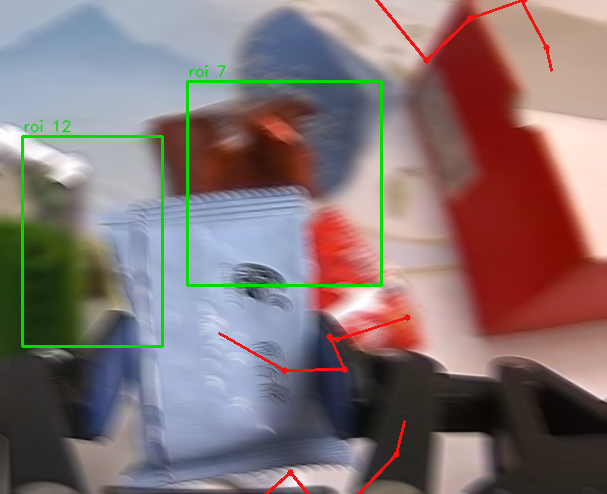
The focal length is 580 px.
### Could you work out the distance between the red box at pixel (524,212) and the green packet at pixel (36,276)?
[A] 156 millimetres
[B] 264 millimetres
B

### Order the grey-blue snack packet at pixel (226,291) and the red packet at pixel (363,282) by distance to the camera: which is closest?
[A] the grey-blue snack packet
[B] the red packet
A

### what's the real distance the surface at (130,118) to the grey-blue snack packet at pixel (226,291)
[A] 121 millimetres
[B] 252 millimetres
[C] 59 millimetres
B

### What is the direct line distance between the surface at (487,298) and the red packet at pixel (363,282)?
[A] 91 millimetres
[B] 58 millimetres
A

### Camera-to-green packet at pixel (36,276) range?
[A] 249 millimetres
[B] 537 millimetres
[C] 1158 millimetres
A

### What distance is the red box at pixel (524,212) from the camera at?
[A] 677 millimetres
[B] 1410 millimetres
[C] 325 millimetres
C

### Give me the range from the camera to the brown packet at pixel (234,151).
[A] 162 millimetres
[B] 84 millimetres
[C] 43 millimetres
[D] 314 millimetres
D

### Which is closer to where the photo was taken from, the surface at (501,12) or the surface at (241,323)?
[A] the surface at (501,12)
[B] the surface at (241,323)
B

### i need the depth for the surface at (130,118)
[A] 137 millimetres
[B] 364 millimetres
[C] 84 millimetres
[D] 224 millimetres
B

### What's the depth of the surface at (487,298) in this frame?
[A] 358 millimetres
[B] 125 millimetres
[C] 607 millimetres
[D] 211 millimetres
A

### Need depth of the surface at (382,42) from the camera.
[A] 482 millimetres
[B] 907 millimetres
A

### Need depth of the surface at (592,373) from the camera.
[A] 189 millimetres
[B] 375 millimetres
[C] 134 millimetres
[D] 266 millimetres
B

